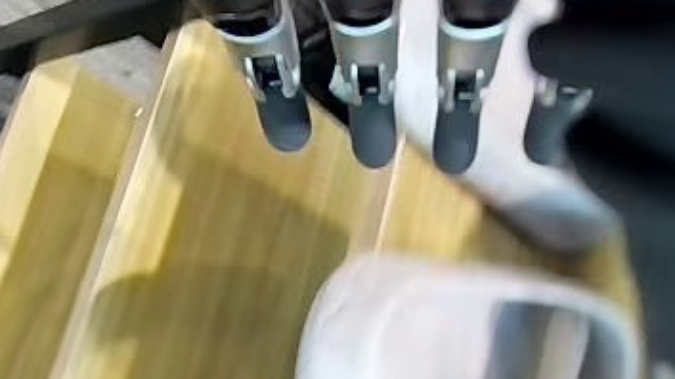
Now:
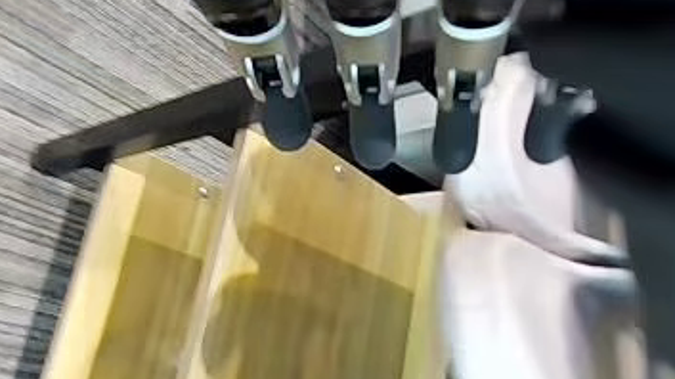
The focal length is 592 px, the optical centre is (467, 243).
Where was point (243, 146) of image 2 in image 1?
[173, 50]
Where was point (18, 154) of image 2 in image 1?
out of view
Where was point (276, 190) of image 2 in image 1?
[208, 103]
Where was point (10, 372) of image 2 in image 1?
out of view
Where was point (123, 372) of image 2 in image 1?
[32, 302]
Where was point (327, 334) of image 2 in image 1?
[260, 271]
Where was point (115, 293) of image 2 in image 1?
[27, 215]
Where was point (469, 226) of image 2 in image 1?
moved
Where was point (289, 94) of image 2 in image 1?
on the gripper
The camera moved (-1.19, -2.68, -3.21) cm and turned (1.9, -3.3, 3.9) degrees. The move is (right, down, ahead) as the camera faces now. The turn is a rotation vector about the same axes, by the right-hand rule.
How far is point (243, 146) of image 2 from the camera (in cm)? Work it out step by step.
Same point in image 1: (173, 50)
Lens distortion: small
Without the rotation = (173, 50) rotated by (-1.9, 3.3, -3.9) degrees = (206, 95)
Disparity in y = 95 − 146 = -51 px
Pixels from centre = 95 − 243 = -148 px
Depth = (focal length × move down − pixels from centre × move ahead) / disparity = (592 × (-2.68) − (-148) × (-3.21)) / (-51) = (-1586.56 − 475.08) / (-51) = -2061.64 / (-51) = 40.4 cm
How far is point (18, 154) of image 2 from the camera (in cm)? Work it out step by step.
Same point in image 1: out of view, so can't triangulate
Depth ≈ 53.4 cm
